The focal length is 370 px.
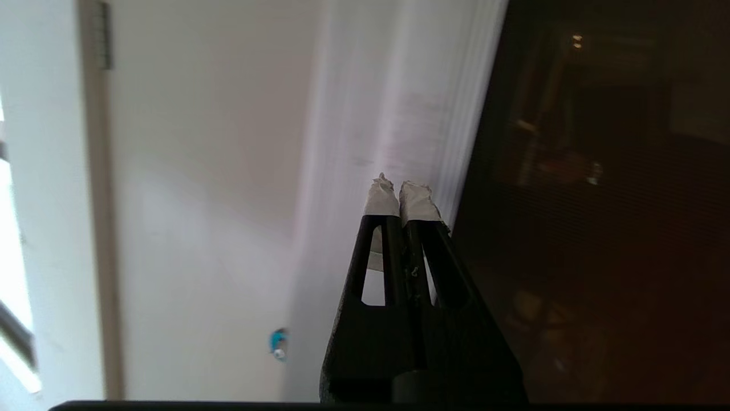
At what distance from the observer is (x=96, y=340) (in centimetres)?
79.2

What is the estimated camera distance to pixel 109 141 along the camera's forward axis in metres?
0.67

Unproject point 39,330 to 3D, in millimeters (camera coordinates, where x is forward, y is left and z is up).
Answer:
(929, 848, -320)

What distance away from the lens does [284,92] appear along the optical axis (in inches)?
18.01

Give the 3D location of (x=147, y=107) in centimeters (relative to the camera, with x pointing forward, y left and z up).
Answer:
(59.6, 36.1, 16.2)

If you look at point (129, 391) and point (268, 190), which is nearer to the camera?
point (268, 190)

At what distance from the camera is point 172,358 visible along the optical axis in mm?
682

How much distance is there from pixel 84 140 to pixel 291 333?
541 mm

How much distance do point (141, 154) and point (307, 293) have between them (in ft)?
1.29

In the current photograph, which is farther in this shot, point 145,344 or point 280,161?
point 145,344

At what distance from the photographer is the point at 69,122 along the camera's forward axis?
67.9cm

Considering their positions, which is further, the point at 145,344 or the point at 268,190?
the point at 145,344

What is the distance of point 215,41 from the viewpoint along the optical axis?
0.50 metres

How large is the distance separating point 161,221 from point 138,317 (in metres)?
0.23

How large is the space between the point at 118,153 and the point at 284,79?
1.354 feet

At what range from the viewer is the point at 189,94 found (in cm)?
54.2

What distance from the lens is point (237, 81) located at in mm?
492

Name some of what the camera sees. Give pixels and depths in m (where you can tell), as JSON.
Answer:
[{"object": "dark door glass", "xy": [615, 200]}, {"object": "lock", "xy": [278, 344], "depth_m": 0.537}]
